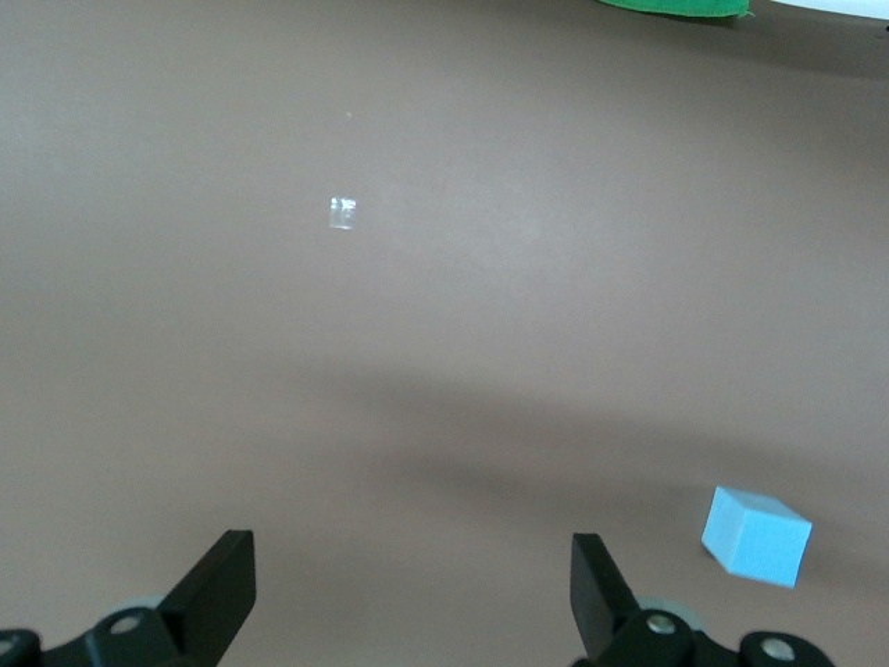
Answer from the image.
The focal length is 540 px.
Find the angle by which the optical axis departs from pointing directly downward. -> 8 deg
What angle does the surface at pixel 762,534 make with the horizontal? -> 4 deg
